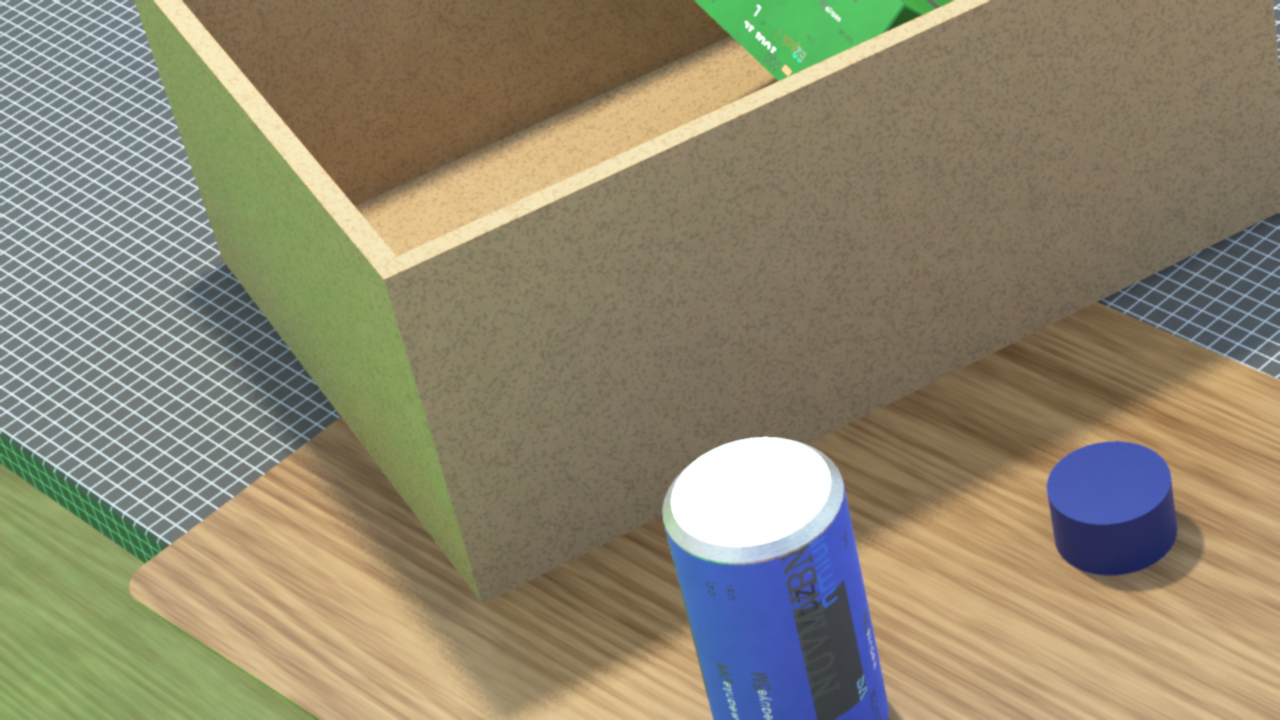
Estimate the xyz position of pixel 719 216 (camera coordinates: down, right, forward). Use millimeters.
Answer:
(-57, 31, 1308)

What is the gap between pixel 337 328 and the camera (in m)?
1.38

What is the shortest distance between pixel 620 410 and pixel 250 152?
19.6 cm

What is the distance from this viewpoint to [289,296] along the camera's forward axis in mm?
1453

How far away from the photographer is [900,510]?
1.35 m

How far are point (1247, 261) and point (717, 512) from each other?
1.170ft

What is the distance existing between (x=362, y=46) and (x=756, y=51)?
241mm

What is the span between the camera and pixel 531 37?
158.2cm

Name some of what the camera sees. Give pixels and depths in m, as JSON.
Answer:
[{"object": "can", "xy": [774, 585], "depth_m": 1.173}]

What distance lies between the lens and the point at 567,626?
1.33m

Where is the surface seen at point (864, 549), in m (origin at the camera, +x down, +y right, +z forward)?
(0.076, 0.090, 1.334)

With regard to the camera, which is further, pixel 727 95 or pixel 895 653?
pixel 727 95

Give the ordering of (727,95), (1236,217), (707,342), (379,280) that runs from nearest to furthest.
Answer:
(379,280) → (707,342) → (1236,217) → (727,95)

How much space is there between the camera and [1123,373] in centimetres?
138.8

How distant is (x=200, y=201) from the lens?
1.62 metres

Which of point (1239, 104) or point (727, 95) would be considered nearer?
point (1239, 104)

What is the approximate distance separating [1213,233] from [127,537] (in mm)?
493

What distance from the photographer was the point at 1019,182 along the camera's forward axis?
137.2 centimetres
